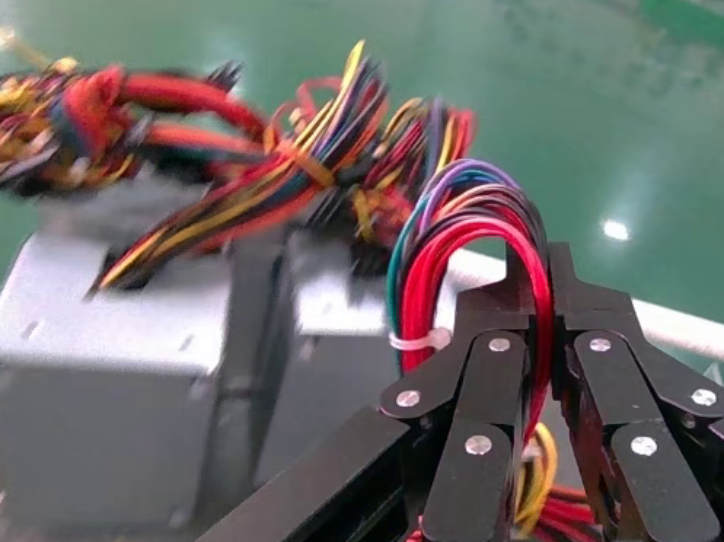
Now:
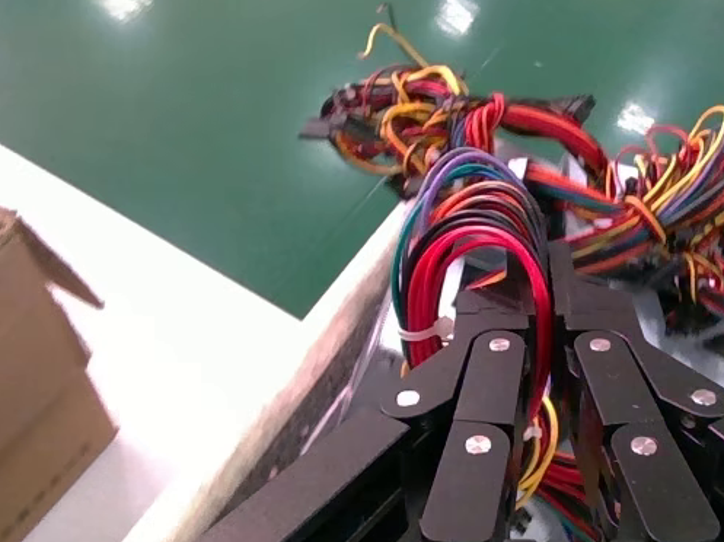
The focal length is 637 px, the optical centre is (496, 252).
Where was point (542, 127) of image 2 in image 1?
[184, 99]
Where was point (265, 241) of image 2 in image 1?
hidden
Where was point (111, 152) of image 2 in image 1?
out of view
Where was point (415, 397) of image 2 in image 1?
on the gripper
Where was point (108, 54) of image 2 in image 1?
out of view
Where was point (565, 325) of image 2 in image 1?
on the gripper
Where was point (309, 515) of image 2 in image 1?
on the gripper
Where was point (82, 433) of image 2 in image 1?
out of view
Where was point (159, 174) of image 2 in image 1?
out of view
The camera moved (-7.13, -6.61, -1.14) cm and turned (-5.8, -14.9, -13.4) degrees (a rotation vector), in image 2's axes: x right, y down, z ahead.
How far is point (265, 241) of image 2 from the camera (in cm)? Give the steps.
Same point in image 1: hidden, so can't triangulate
Estimated depth ≈ 139.0 cm
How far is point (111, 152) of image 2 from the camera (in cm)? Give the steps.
Same point in image 1: out of view, so can't triangulate
Estimated depth ≈ 142.3 cm
